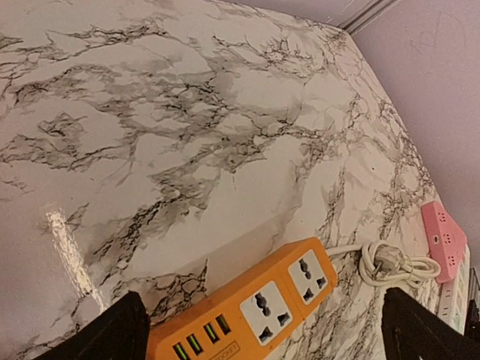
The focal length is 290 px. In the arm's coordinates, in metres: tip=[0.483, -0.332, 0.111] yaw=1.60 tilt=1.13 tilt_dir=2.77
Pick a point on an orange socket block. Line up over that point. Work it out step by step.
Orange socket block: pixel (214, 330)
Going straight down, the gripper lands at: (162, 310)
Error right in the image ≈ 0.022 m
Error up in the image ≈ -0.010 m
Image right, in the arm's axes = (cos(yaw), sin(yaw)) = (cos(1.60), sin(1.60)) = (-0.029, 1.000)
Image up, in the arm's axes = (-sin(yaw), cos(yaw)) = (-1.000, -0.029)
Move = error right × image right + error up × image up = 0.022 × (-0.029, 1.000) + (-0.010) × (-1.000, -0.029) = (0.009, 0.022) m
Target = tip + move = (0.483, -0.332) + (0.009, 0.022) = (0.492, -0.310) m
Distance to move = √(0.009² + 0.022²) = 0.024 m
Lined up already (within 0.02 m)? 0.024 ≥ 0.02, so no
